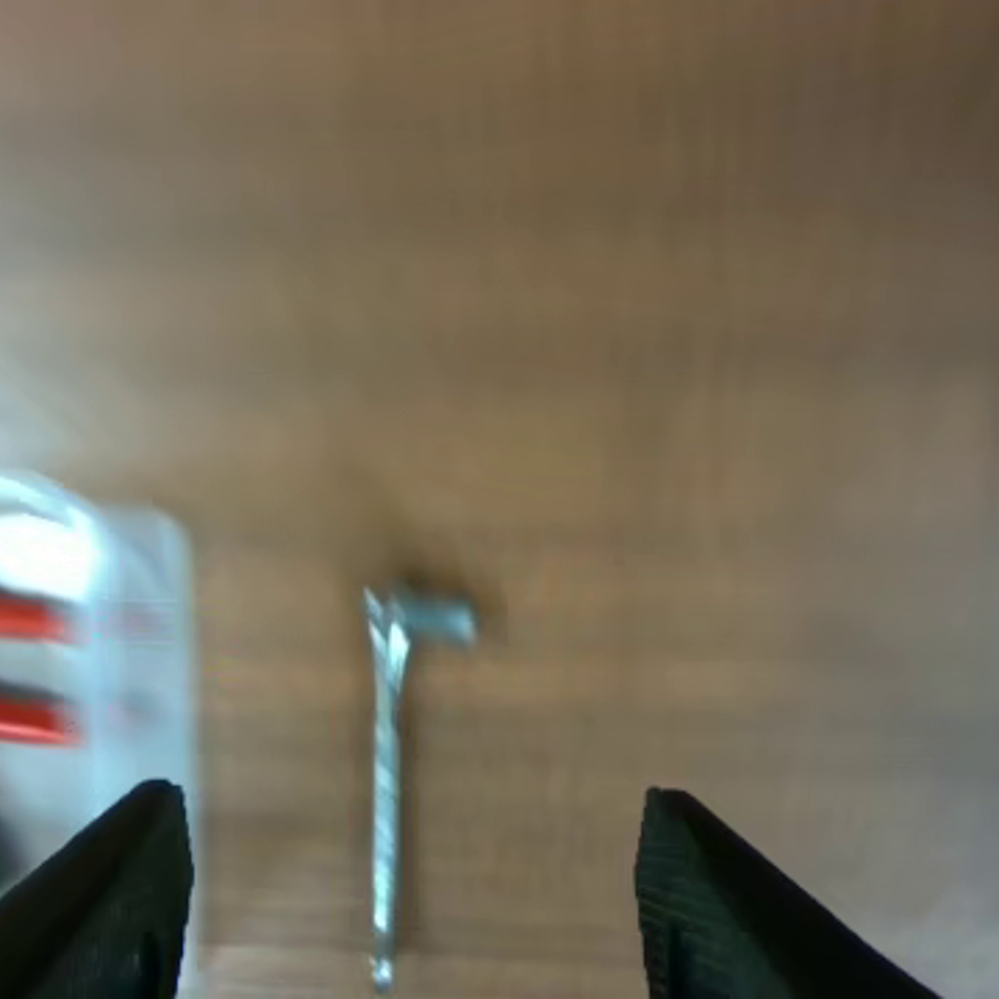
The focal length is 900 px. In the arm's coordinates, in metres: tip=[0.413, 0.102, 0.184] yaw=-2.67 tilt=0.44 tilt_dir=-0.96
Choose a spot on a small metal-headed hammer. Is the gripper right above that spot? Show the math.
Small metal-headed hammer: at (409, 614)
Spot straight below the gripper: (452, 610)
Offset right in the picture ~ -0.014 m
Offset up in the picture ~ -0.002 m
Picture right, in the arm's axes = (cos(yaw), sin(yaw)) = (cos(-2.67), sin(-2.67)) = (-0.891, -0.454)
Picture up, in the arm's axes = (-sin(yaw), cos(yaw)) = (0.454, -0.891)
Move = offset right * picture right + offset up * picture up = -0.014 * (-0.891, -0.454) + (-0.002) * (0.454, -0.891) = (0.012, 0.008) m
New position = tip + move = (0.413, 0.102) + (0.012, 0.008) = (0.425, 0.110) m
Length of the move = sqrt(0.012**2 + 0.008**2) = 0.014 m
Lined up (within 0.02 m)? 0.014 < 0.02, so yes
